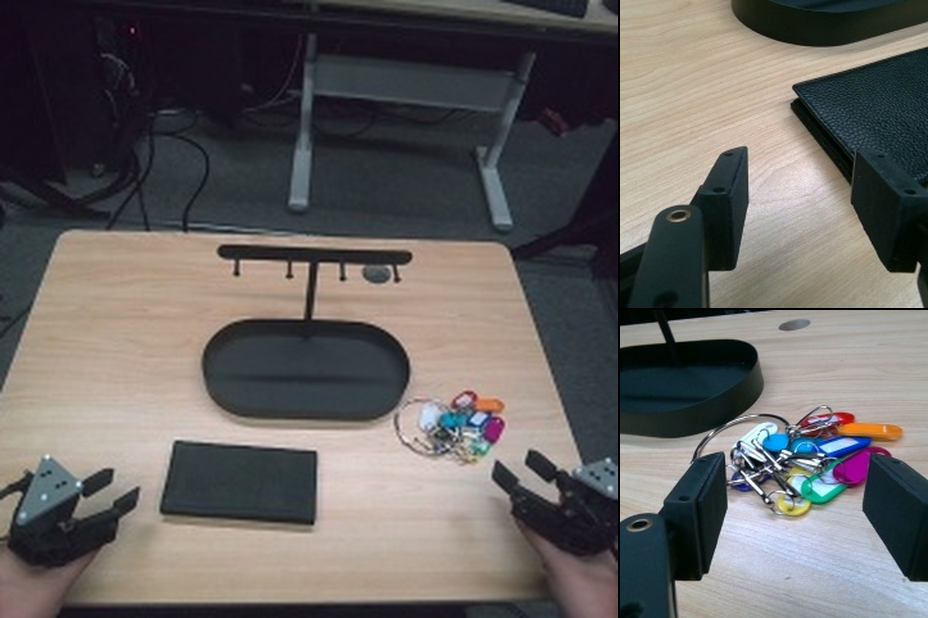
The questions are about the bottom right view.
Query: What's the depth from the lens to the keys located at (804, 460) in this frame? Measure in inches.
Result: Around 7.7 inches.
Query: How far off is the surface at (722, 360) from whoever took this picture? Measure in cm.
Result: I'd estimate 36.5 centimeters.
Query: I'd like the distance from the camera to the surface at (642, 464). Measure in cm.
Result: Roughly 24.5 centimeters.
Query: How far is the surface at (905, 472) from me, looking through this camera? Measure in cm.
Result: 8.6 centimeters, roughly.
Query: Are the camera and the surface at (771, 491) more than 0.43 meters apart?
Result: No.
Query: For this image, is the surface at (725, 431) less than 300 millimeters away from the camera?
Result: Yes.
